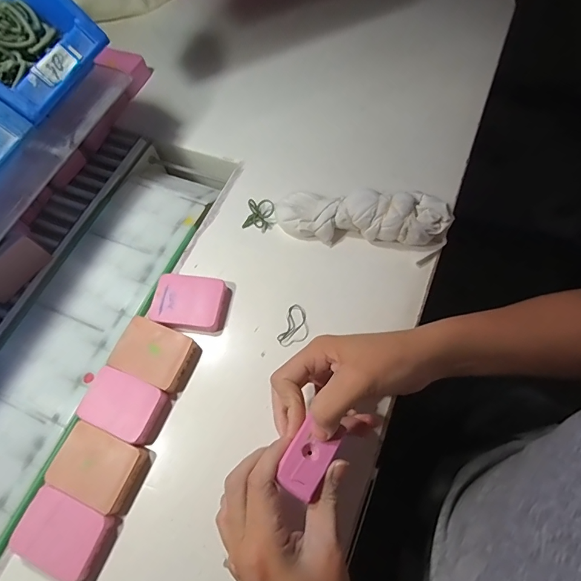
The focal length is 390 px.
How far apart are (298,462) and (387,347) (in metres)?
0.10

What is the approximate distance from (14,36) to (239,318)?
340mm

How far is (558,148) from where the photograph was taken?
1.25 metres

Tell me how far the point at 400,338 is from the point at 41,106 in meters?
0.37

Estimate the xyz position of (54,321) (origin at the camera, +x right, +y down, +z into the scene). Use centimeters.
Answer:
(-24.5, 3.2, 40.8)

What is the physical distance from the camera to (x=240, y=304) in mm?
407

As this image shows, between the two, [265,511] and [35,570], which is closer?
[265,511]

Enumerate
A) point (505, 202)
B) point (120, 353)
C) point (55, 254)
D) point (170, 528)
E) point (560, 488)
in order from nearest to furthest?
point (560, 488)
point (170, 528)
point (120, 353)
point (55, 254)
point (505, 202)

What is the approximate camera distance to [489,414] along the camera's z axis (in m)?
0.45

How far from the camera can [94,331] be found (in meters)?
0.40

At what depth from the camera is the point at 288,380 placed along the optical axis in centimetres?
29.0

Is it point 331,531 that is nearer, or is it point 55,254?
point 331,531

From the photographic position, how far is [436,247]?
416mm

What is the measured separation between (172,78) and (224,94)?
0.08 metres

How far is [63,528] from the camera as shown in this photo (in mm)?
317

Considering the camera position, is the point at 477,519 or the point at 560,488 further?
the point at 477,519

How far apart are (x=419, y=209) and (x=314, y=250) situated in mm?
116

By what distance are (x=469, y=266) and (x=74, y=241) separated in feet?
3.37

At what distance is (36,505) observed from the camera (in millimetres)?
325

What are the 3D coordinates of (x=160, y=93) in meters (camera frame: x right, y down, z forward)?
(-0.186, -0.281, 0.561)

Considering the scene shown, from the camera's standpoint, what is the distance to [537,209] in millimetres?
1011

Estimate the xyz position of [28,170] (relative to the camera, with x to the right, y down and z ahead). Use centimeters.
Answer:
(-24.2, -11.1, 36.3)

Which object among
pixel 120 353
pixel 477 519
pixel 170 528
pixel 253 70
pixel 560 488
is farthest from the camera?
pixel 253 70
